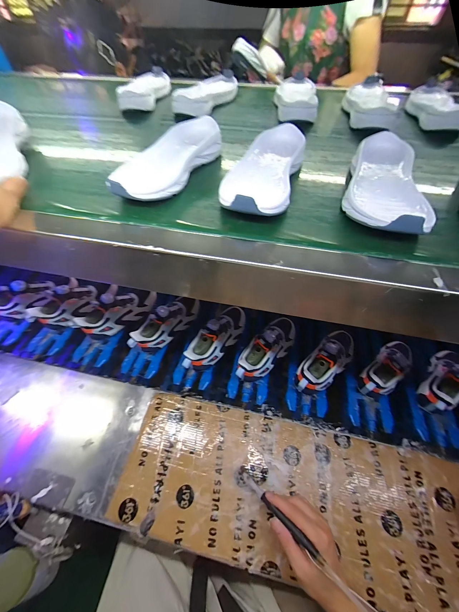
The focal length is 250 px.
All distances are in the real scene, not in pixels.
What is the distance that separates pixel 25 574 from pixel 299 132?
2.598ft

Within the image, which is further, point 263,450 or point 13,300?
point 13,300

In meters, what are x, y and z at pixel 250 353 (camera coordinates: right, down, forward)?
(0.046, 0.107, 0.551)

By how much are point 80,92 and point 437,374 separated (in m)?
1.010

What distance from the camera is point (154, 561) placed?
0.459 metres

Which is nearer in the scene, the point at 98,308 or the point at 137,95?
the point at 137,95

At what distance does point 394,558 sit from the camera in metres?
0.357

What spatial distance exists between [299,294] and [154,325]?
1.326 ft

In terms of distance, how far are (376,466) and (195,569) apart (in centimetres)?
40.0

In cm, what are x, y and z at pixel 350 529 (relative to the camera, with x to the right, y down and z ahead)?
(18.9, 34.8, 38.2)

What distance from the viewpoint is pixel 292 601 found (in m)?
0.381

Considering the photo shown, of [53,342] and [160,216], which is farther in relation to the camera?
[53,342]

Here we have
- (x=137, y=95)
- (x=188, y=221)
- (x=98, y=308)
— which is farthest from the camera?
(x=98, y=308)

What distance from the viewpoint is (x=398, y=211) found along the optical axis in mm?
272

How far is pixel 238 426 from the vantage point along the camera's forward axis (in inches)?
19.25

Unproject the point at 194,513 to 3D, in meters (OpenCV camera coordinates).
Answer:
(-0.059, 0.348, 0.411)

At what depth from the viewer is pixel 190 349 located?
1.838 ft

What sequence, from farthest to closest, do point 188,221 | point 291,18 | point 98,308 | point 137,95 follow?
point 291,18 > point 98,308 > point 137,95 > point 188,221

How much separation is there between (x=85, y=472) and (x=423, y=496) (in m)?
0.580

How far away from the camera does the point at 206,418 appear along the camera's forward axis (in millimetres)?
501

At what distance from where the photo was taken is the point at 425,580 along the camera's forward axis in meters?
0.338

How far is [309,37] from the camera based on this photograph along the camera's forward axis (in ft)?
2.229

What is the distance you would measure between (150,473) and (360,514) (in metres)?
0.358
